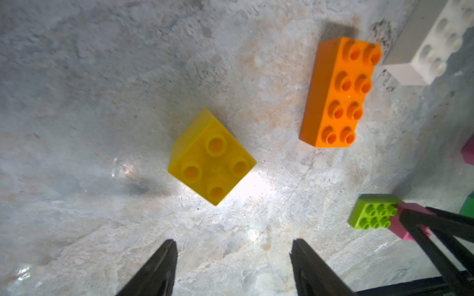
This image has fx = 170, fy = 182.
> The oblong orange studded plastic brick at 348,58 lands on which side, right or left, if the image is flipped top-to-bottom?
right
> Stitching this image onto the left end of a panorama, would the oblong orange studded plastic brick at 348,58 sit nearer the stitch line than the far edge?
yes
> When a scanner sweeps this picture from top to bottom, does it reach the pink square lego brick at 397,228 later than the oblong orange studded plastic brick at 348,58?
yes
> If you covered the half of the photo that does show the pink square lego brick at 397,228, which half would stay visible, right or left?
left
